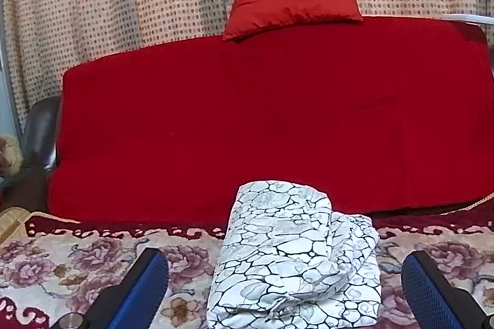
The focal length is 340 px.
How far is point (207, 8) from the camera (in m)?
1.119
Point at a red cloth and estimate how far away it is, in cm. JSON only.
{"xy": [380, 113], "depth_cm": 82.4}
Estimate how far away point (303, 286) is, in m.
0.398
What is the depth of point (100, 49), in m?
1.169
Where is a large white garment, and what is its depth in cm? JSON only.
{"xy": [297, 267], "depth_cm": 41.4}
